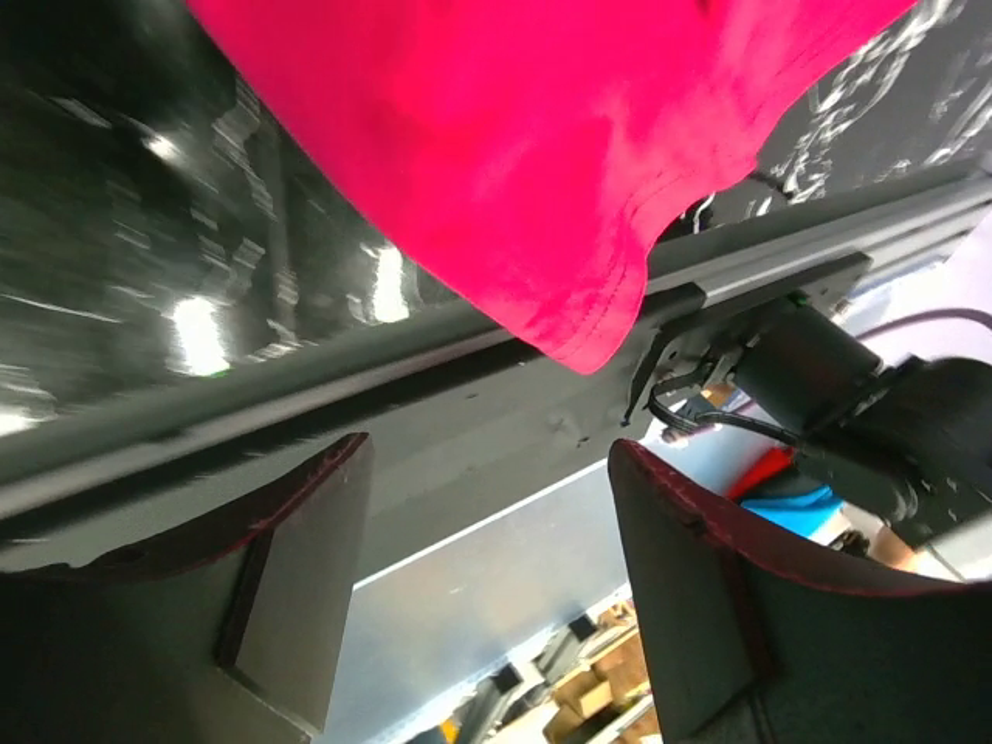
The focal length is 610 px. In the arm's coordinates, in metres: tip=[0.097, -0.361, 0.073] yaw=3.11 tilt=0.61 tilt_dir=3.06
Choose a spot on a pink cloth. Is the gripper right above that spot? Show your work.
Pink cloth: pixel (521, 143)
Spot straight below the gripper: (372, 306)
Gap right in the image ≈ 0.042 m
Gap up in the image ≈ 0.047 m
Image right, in the arm's axes = (cos(yaw), sin(yaw)) = (cos(3.11), sin(3.11)) = (-1.000, 0.032)
Image up, in the arm's axes = (-sin(yaw), cos(yaw)) = (-0.032, -1.000)
Move = gap right × image right + gap up × image up = 0.042 × (-1.000, 0.032) + 0.047 × (-0.032, -1.000) = (-0.044, -0.046) m
Goal = tip + move = (0.097, -0.361) + (-0.044, -0.046) = (0.053, -0.407) m
Length of the move = √((-0.044)² + (-0.046)²) = 0.064 m
Lined up (within 0.02 m)? 0.064 ≥ 0.02, so no
